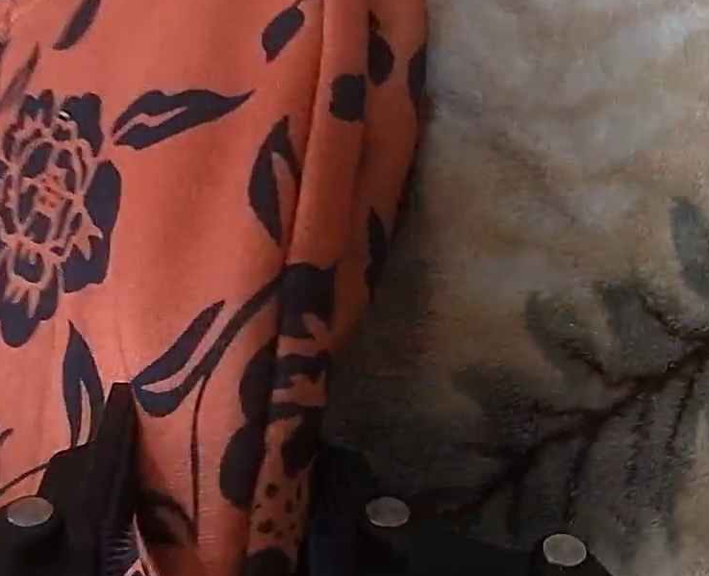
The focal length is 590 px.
1. Tell me how far it is between the point at (x=243, y=198) and the point at (x=396, y=72). In metres, please.
~0.045 meters.
2. Depth to the point at (x=6, y=319), please. In metres, please.
~0.142 meters.
3. Roughly how far is the point at (x=6, y=319) from the point at (x=100, y=475) in the actual scene? In metres, please.
~0.081 meters.
4. Report the depth value at the point at (x=5, y=289). In metres, please.
~0.144 meters.
